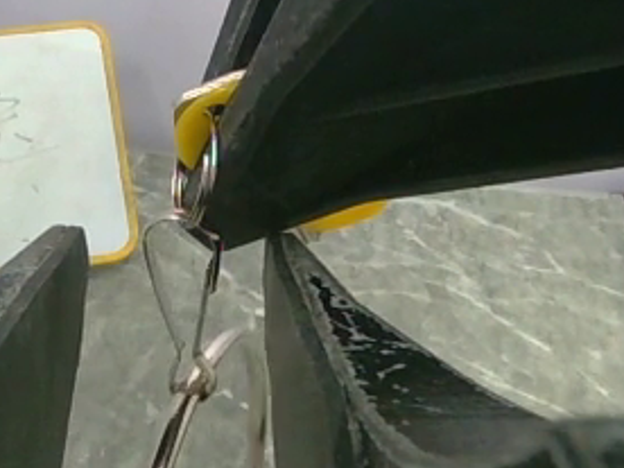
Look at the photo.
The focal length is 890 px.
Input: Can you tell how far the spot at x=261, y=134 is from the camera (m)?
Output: 0.126 m
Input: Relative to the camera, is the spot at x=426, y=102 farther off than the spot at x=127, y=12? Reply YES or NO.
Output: NO
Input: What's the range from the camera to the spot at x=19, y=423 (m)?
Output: 0.102 m
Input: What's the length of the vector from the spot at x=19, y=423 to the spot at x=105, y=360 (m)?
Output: 0.461 m
